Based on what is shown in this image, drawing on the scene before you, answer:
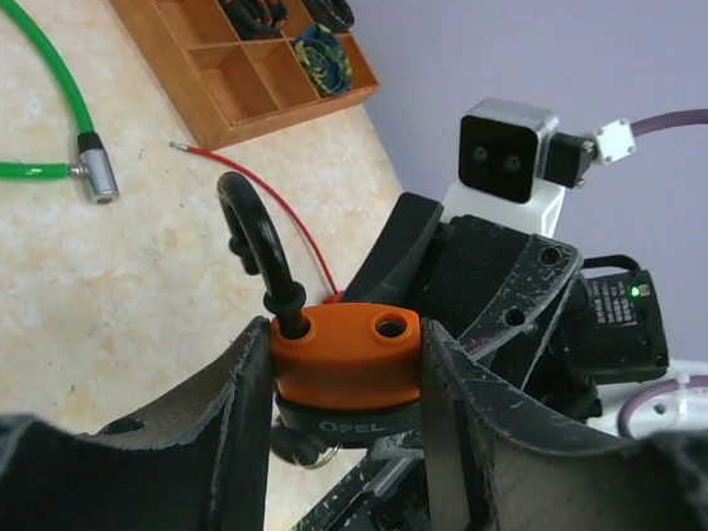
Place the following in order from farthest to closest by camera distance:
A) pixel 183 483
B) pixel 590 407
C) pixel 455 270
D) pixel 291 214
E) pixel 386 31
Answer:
1. pixel 386 31
2. pixel 291 214
3. pixel 590 407
4. pixel 455 270
5. pixel 183 483

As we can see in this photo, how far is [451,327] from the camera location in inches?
8.39

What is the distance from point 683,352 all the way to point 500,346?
0.60 meters

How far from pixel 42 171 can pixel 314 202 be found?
30.9cm

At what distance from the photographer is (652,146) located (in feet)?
2.07

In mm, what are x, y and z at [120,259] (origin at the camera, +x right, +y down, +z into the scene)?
(-190, -5, 399)

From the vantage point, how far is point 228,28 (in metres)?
0.53

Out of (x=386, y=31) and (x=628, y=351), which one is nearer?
(x=628, y=351)

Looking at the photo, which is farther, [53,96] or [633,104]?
[633,104]

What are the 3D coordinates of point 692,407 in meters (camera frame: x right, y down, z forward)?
(0.222, 0.093, 0.324)

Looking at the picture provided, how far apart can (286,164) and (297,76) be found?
4.38 inches

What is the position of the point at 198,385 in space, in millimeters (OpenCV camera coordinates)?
(-30, 23, 94)

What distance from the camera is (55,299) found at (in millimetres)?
351

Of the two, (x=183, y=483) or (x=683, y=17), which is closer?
(x=183, y=483)

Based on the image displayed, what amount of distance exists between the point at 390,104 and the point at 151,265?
20.81 inches

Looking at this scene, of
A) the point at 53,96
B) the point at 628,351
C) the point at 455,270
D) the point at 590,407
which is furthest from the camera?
the point at 53,96

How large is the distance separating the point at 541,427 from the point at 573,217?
0.70 meters

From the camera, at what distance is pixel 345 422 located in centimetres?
13.9

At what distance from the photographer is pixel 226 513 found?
8.3cm

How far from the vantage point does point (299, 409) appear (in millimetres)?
139

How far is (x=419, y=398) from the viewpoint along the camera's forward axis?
13.9 centimetres

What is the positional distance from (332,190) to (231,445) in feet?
1.88

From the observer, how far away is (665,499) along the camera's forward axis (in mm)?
37
